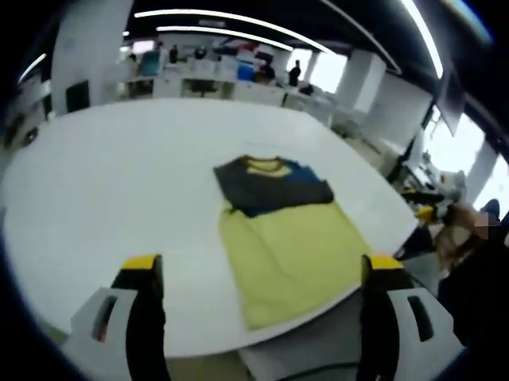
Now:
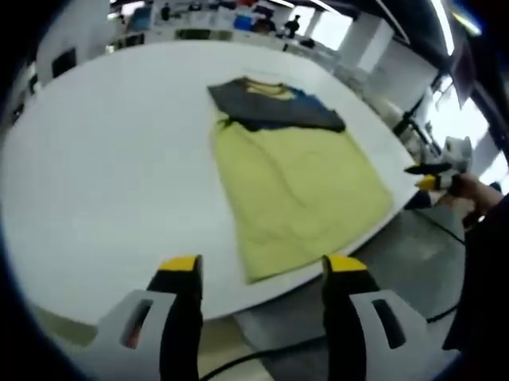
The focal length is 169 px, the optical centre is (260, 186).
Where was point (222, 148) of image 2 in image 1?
[228, 236]
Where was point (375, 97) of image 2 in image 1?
[373, 137]
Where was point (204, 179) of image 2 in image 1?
[216, 262]
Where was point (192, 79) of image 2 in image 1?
[199, 157]
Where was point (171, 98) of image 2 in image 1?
[183, 179]
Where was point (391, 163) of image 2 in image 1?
[378, 222]
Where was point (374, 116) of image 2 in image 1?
[368, 169]
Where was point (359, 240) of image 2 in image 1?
[337, 298]
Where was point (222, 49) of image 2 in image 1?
[225, 112]
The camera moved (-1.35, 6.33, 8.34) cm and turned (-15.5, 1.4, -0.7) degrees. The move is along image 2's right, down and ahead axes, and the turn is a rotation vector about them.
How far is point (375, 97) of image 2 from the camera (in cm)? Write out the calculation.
Match in image 1: (373, 137)
Lens distortion: too large to triangulate
Depth ≈ 357.6 cm
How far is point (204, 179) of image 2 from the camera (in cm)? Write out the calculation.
Match in image 1: (216, 262)
Lens distortion: too large to triangulate
Depth ≈ 20.6 cm
